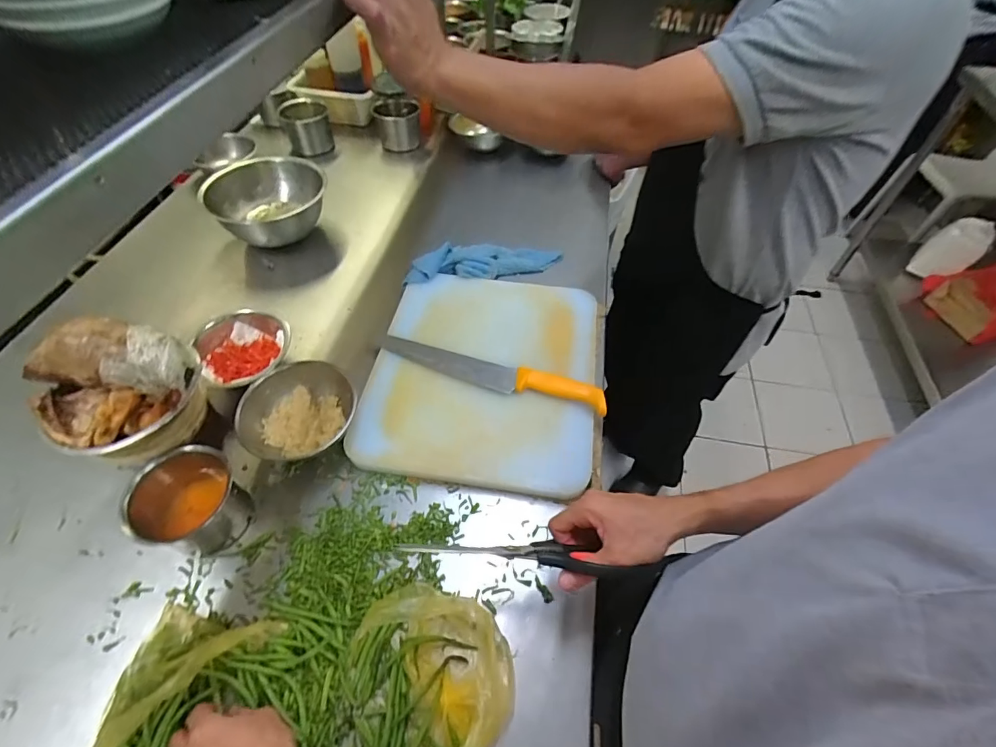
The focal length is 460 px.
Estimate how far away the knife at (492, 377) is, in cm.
69.1
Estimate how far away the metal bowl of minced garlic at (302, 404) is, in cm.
65.3
